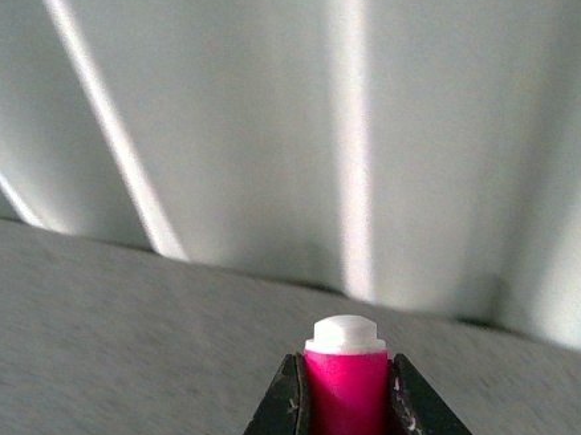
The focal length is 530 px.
From the viewpoint of this photo, the spot at (350,94) is 25 cm away.
From the camera's viewpoint, the closer of the spot at (90,56) and the spot at (348,74) is the spot at (348,74).
Between the spot at (81,16) and the spot at (24,350), the distance is 23 cm.
Comparing the spot at (338,423) and the spot at (415,118), the more distant object is the spot at (415,118).
